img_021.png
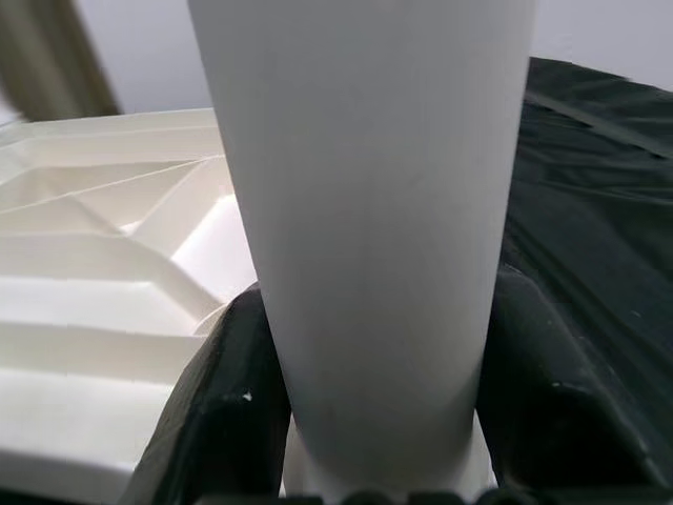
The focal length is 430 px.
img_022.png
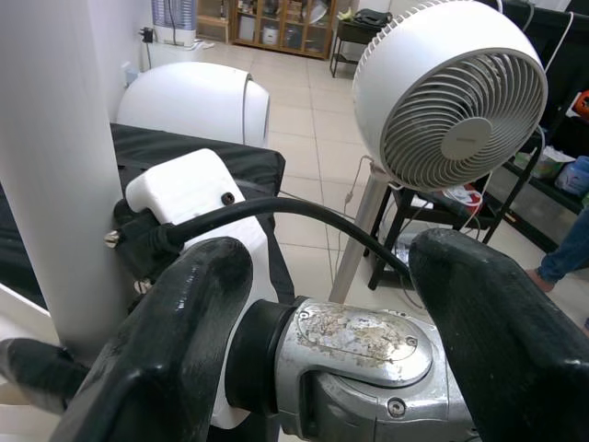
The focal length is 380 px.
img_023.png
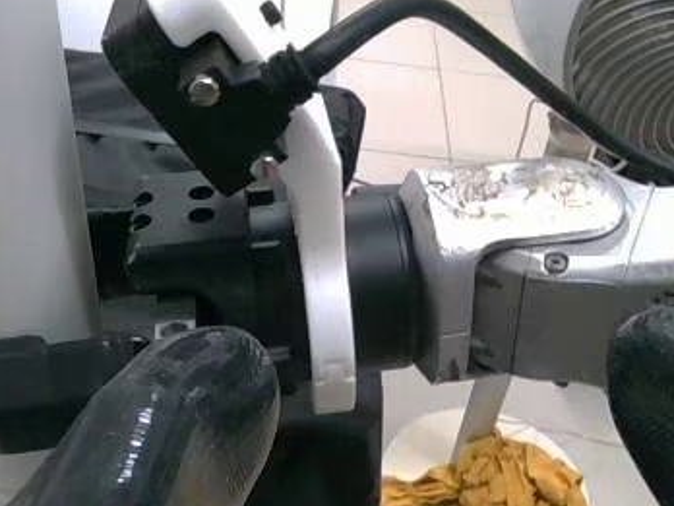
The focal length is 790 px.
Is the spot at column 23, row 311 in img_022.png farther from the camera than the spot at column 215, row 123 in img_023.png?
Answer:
yes
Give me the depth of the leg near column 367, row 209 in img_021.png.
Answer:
2 in
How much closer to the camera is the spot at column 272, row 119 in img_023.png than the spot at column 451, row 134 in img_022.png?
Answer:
14 in
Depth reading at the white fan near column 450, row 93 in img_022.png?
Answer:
18 in
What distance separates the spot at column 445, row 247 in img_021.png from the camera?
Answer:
2 in
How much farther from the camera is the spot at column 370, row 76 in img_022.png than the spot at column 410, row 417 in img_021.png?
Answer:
18 in
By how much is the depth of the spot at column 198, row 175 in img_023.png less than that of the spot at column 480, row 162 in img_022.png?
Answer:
14 in
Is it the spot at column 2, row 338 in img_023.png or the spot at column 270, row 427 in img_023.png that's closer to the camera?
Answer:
the spot at column 270, row 427 in img_023.png
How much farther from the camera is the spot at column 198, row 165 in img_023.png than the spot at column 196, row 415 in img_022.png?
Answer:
4 in
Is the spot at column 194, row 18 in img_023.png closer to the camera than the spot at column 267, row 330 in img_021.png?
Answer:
no
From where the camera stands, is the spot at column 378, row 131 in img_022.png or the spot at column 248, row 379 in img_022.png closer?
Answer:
the spot at column 248, row 379 in img_022.png
